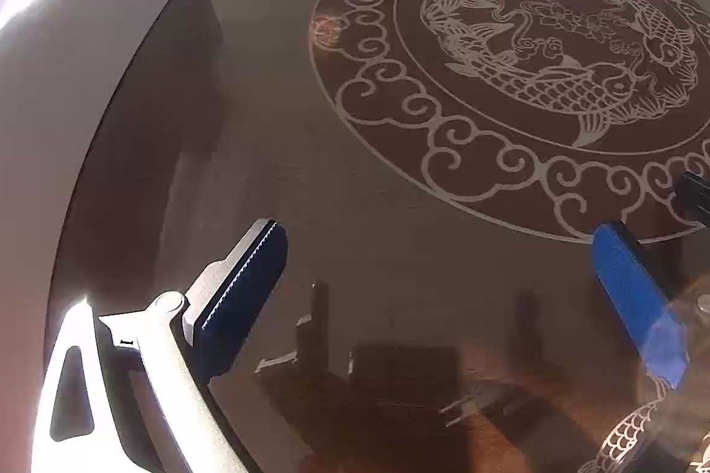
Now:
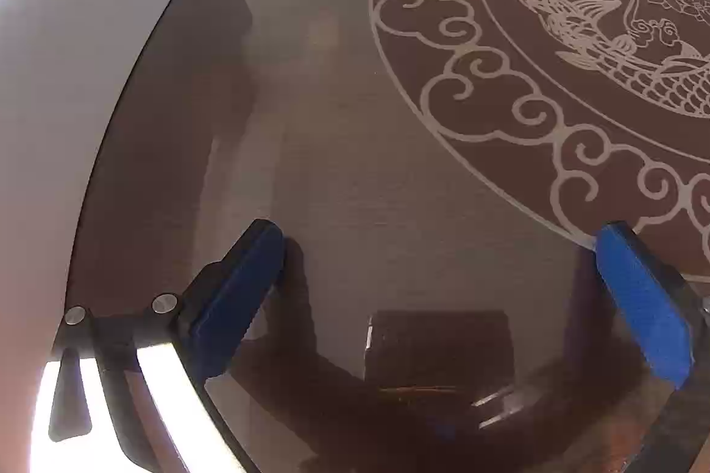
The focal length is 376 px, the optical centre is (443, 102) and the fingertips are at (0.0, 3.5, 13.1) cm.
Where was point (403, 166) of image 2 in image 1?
[317, 140]
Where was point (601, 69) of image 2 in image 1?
[481, 76]
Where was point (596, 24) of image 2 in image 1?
[486, 42]
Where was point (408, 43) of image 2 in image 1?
[333, 56]
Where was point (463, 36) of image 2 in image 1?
[375, 51]
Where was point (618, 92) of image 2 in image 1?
[493, 93]
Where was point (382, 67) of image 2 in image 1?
[312, 72]
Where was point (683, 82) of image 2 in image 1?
[556, 86]
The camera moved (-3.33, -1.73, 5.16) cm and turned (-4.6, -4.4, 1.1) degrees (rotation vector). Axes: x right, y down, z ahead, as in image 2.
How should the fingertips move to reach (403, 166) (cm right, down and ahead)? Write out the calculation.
In image 1: (317, 140)
Lens distortion: small
With the camera's turn undone = (317, 140) rotated by (4.6, 4.4, -1.1) degrees = (349, 111)
Shift in y = 111 - 166 = -55 px
Pixels from centre = 111 - 102 = 9 px
Depth = (focal length * move down - pixels from centre * move ahead) / shift = (376 * (-1.73) - 9 * 5.16) / (-55) = (-650.48 - 46.44) / (-55) = -696.92 / (-55) = 12.7 cm
Right of the camera = (x - centre x) * depth / focal length = (403 - 443) * 12.7 / 376 = -1.4 cm
Down from the camera = (y - centre y) * depth / focal length = (166 - 102) * 12.7 / 376 = 2.2 cm
Offset = (right, down, depth) - fingertips = (-1.4, 2.2, 12.7) - (0.0, 3.5, 13.1) = (-1.4, -1.3, -0.4) cm
Between the fingers? maybe
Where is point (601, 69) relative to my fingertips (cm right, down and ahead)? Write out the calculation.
In image 1: (481, 76)
Lens distortion: too large to triangulate
Estimated depth ≈ 15.7 cm
Right of the camera ≈ 7.1 cm
Down from the camera ≈ -1.5 cm
Offset = (right, down, depth) - fingertips = (7.1, -1.5, 15.7) - (0.0, 3.5, 13.1) = (7.1, -5.0, 2.6) cm
Between the fingers? no
